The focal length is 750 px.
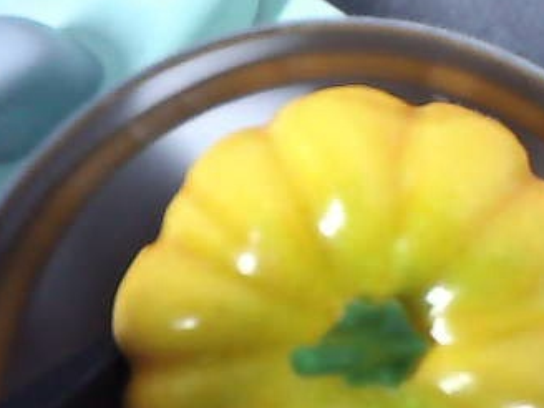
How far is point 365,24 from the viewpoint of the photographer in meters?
0.15

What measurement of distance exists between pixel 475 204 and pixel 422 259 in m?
0.01

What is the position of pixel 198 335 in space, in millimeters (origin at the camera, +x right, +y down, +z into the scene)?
(-9, 17, 100)

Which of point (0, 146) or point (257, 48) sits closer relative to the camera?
point (257, 48)

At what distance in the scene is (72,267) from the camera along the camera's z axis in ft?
0.56

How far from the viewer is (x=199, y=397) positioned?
0.10 m

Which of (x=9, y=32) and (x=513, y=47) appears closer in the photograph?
(x=9, y=32)

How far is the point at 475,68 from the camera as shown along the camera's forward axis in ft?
0.48

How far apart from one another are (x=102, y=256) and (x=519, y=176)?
0.10 m

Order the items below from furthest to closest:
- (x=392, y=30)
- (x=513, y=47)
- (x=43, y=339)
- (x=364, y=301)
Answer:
1. (x=513, y=47)
2. (x=43, y=339)
3. (x=392, y=30)
4. (x=364, y=301)

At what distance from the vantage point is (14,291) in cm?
16.3

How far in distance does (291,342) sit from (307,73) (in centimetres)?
7.3

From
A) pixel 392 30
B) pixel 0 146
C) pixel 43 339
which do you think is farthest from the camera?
pixel 0 146

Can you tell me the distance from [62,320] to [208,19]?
9.4 centimetres

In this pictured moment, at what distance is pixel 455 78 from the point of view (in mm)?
149

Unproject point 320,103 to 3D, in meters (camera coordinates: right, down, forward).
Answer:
(0.007, -0.015, 0.109)

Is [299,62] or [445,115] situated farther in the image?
[299,62]

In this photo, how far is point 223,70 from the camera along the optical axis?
0.16 m

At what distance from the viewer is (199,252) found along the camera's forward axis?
0.10 meters

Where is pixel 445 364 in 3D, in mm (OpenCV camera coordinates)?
(23, 21, 99)

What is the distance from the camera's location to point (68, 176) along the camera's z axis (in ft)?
0.53
